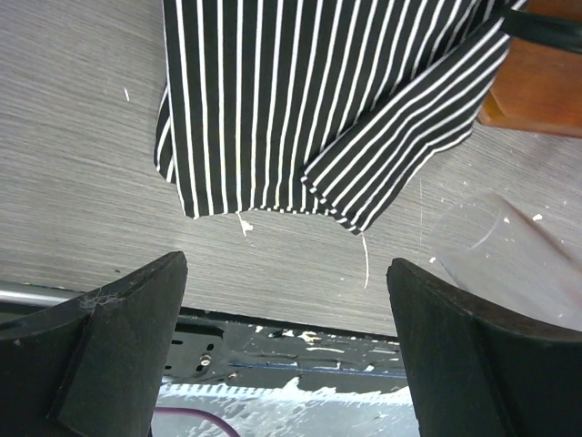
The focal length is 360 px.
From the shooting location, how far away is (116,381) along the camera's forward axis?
90 mm

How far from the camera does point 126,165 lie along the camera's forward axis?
228 millimetres

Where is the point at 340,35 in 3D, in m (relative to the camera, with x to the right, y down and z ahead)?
(0.026, -0.098, 0.189)

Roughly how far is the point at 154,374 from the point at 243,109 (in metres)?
0.15

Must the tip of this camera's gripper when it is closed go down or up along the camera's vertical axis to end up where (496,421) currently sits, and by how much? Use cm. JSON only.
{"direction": "down", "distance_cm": 2.6}

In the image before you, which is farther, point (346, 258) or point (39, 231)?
point (346, 258)

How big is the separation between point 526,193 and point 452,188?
0.262 feet

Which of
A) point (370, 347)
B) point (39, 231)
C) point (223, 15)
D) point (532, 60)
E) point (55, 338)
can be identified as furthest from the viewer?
point (370, 347)

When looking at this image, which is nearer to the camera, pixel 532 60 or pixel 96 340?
pixel 96 340

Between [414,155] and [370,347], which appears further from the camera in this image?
[370,347]

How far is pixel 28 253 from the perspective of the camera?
0.25 meters

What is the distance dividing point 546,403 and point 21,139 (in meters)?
0.26

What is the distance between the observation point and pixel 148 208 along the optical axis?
0.25 m

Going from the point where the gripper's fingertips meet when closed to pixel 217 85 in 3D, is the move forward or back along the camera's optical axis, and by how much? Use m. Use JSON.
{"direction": "forward", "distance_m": 0.043}

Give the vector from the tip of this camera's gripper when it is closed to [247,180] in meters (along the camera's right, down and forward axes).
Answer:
(-0.026, -0.043, 0.084)

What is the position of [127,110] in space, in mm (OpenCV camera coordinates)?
(-96, -65, 209)

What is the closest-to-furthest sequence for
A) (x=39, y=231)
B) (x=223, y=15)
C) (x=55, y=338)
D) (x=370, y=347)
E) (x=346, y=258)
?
(x=55, y=338) → (x=223, y=15) → (x=39, y=231) → (x=346, y=258) → (x=370, y=347)

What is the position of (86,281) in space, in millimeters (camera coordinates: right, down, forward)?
(-160, 48, 277)

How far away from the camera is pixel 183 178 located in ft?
0.72

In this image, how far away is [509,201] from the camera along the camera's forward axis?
0.32 metres

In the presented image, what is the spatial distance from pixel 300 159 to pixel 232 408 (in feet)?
1.11

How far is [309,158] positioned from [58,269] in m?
0.20

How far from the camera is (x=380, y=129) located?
220 mm

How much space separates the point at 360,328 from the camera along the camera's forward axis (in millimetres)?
388

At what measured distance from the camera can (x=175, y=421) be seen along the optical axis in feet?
1.39

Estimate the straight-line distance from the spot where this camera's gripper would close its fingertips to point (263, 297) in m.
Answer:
0.19

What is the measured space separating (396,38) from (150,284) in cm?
17.9
